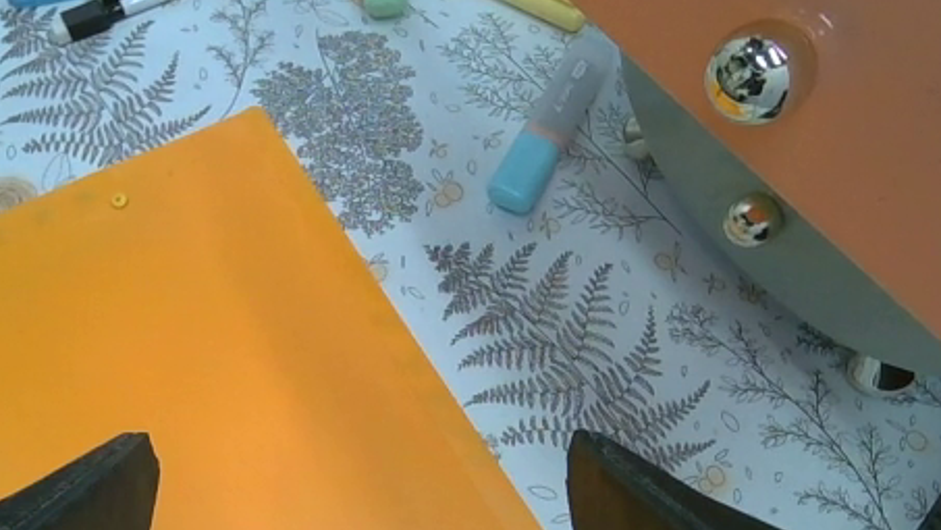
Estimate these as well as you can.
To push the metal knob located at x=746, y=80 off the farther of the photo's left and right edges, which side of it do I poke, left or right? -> right
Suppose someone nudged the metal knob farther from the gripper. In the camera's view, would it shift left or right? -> right
